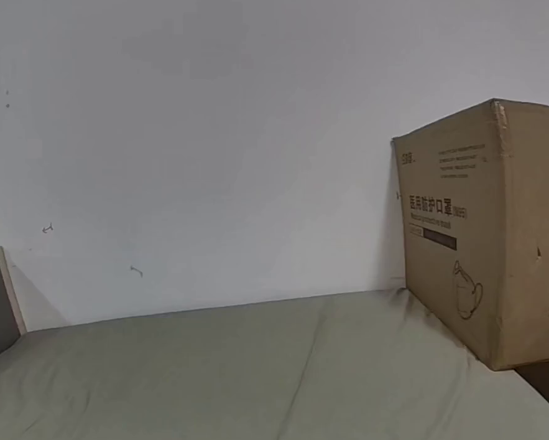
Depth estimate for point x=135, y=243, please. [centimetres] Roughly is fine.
117 cm
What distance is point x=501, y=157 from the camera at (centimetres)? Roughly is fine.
55 cm
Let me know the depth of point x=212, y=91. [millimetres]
1136 mm
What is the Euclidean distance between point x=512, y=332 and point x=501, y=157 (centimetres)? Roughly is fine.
32 cm
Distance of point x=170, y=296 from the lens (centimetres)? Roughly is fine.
119 cm
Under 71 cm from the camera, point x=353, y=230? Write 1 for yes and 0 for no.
0
